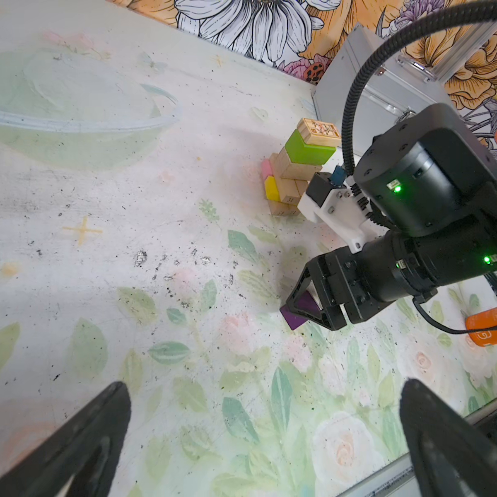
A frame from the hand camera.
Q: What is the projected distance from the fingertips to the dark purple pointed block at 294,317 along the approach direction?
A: 20.7cm
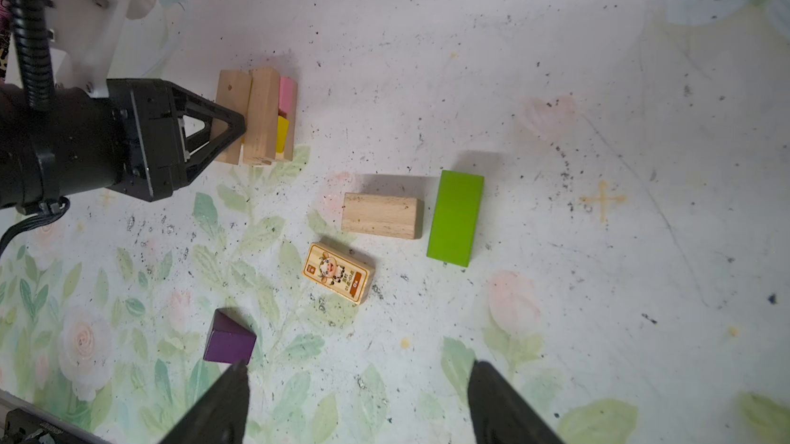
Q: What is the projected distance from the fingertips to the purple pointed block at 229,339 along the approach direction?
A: 15.2cm
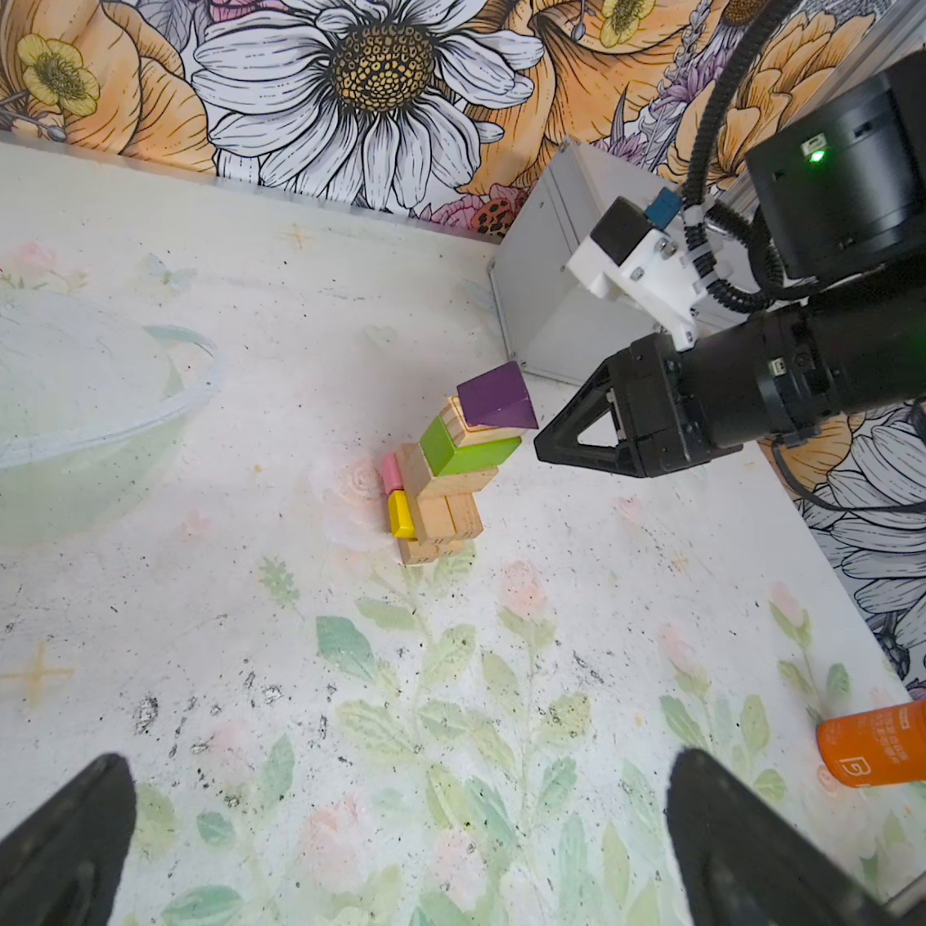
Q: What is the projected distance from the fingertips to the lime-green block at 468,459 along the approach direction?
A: 27.3cm
